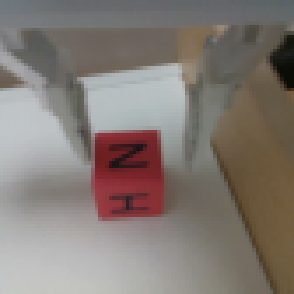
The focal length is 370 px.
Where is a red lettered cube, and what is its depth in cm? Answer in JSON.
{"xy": [131, 176], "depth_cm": 17.9}
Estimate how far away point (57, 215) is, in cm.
20.6
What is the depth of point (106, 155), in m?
0.185
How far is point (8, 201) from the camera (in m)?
0.212
